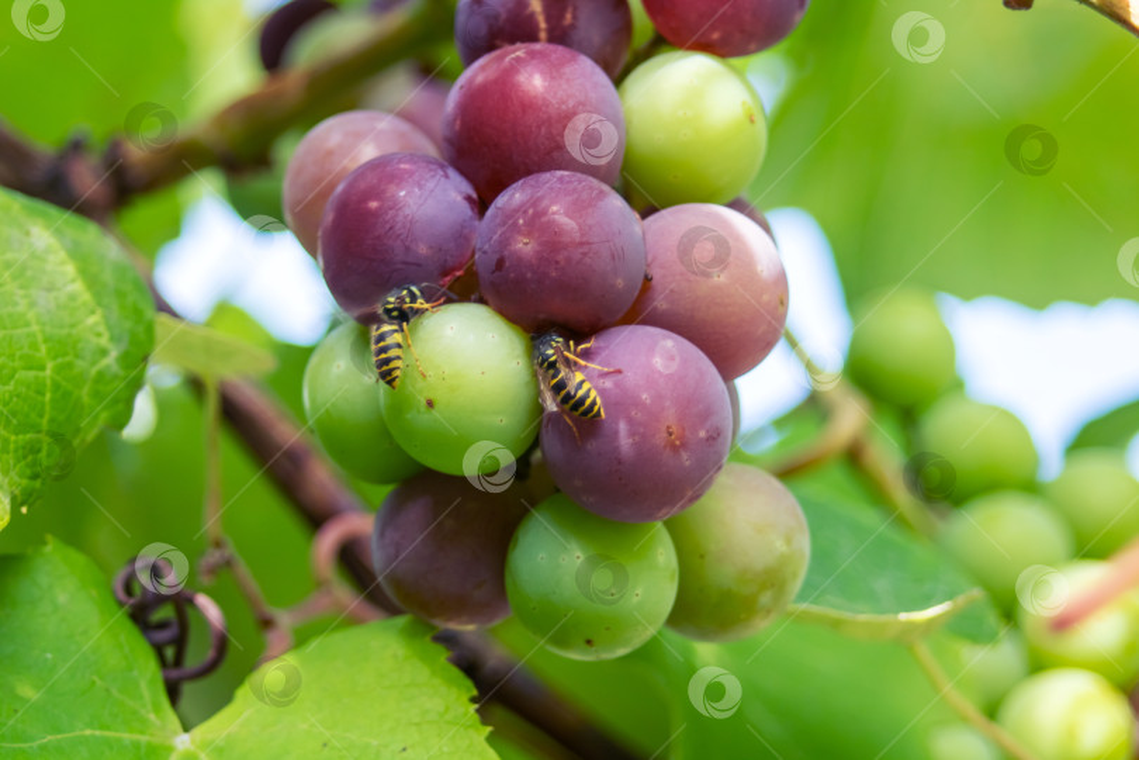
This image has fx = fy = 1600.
the green grape at [737, 555] depth value (cm):
19
the green leaf at [882, 574] depth value (cm):
24
the yellow and black striped wasp at [567, 377] depth value (cm):
17
the curled vine tendril at [170, 624] depth value (cm):
21
the spot at [139, 92] depth value (cm):
33
the ripe purple grape at [641, 428] depth value (cm):
17
depth at the spot at [887, 400] (cm):
32
